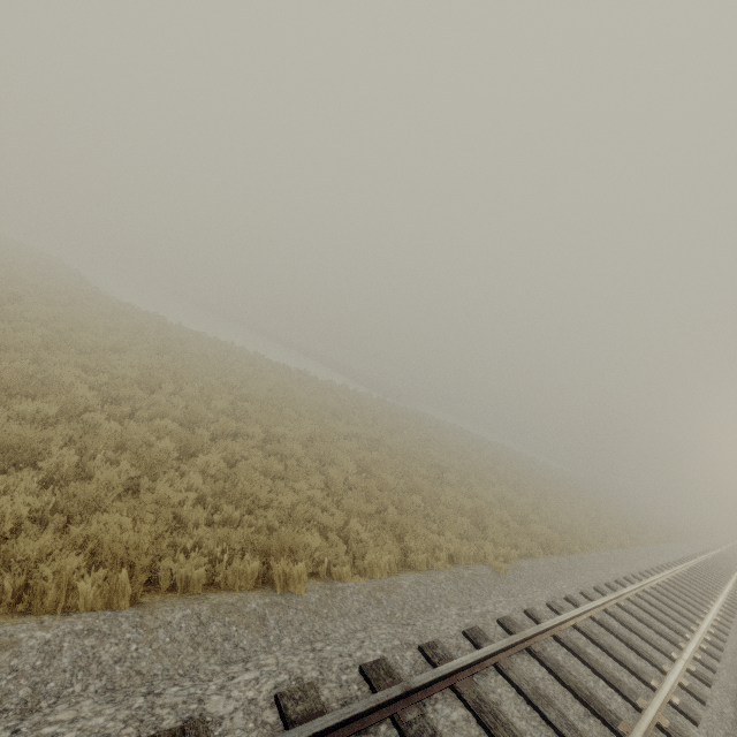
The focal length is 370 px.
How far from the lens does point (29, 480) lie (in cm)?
528

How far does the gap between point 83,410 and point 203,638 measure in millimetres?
6828

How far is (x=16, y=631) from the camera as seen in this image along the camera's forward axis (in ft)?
10.5

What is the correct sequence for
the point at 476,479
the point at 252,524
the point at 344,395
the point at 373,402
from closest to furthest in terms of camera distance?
the point at 252,524
the point at 476,479
the point at 344,395
the point at 373,402

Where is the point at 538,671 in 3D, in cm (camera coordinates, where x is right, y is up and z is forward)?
(249, -445, 541)

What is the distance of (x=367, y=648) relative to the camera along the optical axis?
176 inches

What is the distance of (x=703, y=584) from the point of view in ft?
52.0

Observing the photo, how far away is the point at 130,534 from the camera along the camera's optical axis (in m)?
4.63

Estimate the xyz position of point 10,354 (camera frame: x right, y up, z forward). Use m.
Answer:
(-8.49, 0.34, 8.75)

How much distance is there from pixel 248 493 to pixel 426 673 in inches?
182

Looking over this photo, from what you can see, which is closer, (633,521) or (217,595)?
(217,595)

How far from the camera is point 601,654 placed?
6.68 meters

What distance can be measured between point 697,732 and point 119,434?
11.2 meters

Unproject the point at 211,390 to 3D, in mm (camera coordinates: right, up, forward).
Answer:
(-5759, -823, 13500)

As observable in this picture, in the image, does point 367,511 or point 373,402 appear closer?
point 367,511

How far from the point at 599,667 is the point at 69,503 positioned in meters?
8.66

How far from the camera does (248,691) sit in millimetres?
3355

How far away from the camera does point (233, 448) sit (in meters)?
9.30

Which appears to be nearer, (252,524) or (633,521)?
(252,524)

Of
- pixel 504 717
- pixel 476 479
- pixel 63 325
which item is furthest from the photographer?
pixel 476 479

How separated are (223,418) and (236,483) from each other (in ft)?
10.5

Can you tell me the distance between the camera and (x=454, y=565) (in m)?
8.53
